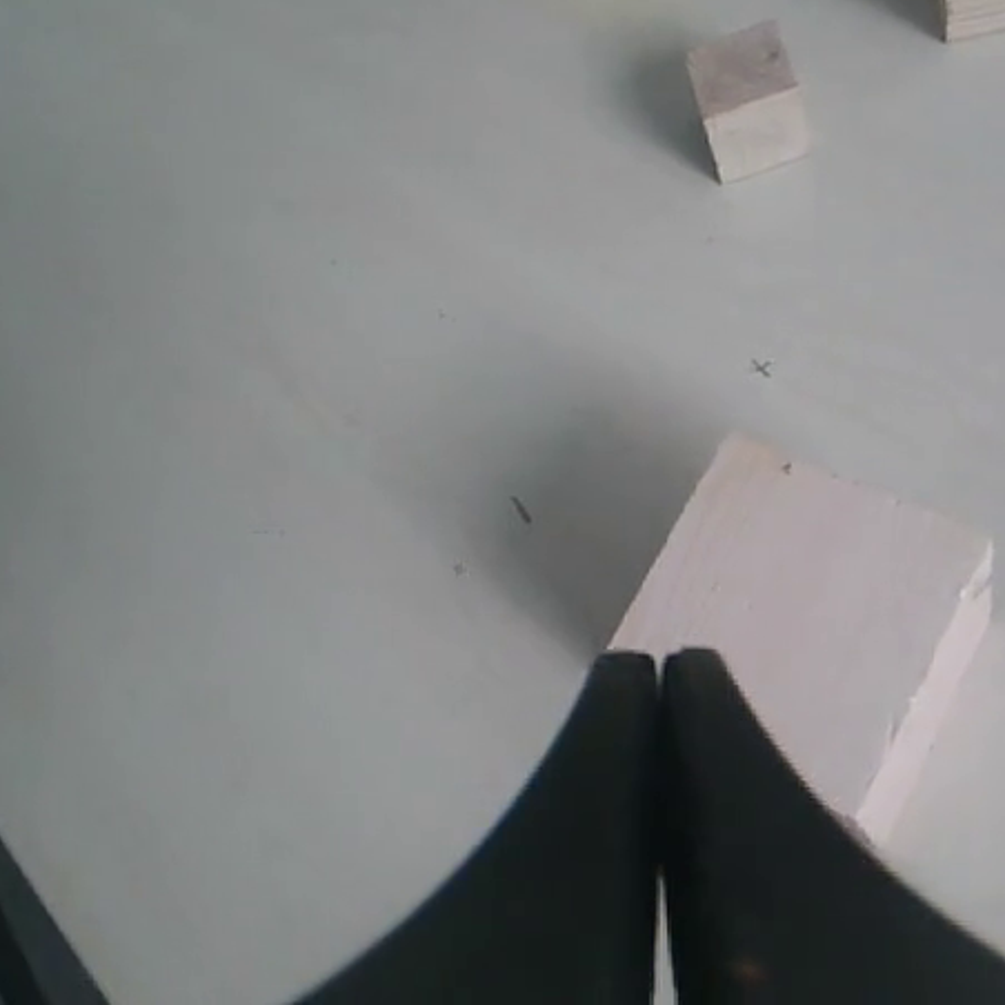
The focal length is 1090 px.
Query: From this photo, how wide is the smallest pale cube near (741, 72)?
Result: Roughly 39 millimeters
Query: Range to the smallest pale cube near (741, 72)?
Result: Roughly 433 millimeters
